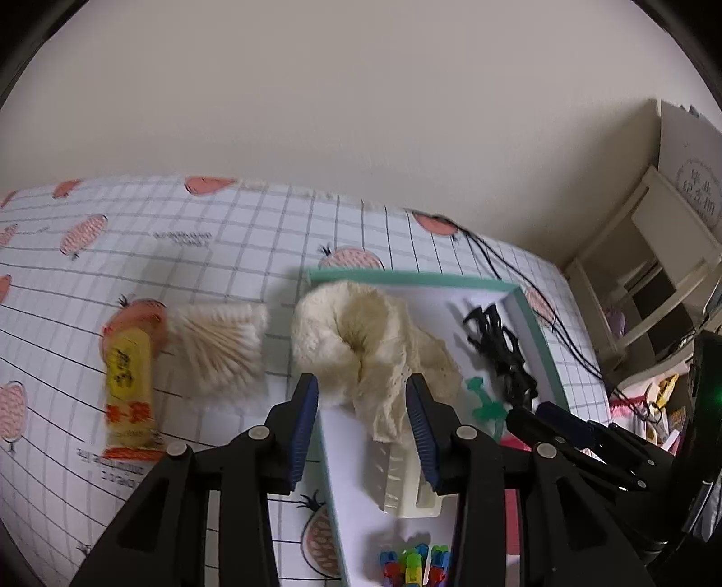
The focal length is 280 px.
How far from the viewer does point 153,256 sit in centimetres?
20.4

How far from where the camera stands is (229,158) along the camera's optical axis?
0.922 ft

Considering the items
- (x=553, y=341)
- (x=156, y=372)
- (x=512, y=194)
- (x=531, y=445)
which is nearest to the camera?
(x=531, y=445)

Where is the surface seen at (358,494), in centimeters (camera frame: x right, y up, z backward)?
(-0.1, -11.9, -15.2)

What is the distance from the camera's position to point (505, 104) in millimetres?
238

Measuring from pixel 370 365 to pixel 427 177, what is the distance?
29.3 centimetres

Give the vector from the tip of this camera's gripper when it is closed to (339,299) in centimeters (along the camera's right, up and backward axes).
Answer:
(-1.3, 4.2, -4.6)

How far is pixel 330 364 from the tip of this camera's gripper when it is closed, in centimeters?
2.6

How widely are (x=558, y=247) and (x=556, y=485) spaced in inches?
21.06

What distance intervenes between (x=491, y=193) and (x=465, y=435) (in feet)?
1.27

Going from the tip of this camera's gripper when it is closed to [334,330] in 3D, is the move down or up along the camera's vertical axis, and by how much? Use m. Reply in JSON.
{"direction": "up", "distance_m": 0.023}

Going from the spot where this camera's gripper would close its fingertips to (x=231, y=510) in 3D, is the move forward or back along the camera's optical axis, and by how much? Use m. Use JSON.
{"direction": "back", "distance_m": 0.084}

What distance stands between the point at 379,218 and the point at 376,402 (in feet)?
0.75

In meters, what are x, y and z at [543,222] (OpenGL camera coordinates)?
(0.321, 0.153, -0.388)

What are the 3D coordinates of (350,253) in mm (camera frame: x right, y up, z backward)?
(-9, 56, -268)

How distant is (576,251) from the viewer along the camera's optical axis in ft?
1.41

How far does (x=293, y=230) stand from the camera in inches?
10.38

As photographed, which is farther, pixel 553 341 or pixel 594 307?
pixel 594 307

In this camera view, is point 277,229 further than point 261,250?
Yes

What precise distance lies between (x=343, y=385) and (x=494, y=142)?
1.151 feet

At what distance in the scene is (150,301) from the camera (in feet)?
0.60

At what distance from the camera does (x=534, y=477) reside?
0.178 ft

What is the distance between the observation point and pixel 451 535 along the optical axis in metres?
0.14

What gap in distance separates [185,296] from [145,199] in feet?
0.56

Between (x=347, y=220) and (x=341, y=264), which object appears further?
(x=347, y=220)

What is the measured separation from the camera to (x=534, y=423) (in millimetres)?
135

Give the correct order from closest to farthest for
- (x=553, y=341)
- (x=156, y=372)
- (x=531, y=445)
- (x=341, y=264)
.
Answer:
1. (x=531, y=445)
2. (x=156, y=372)
3. (x=341, y=264)
4. (x=553, y=341)
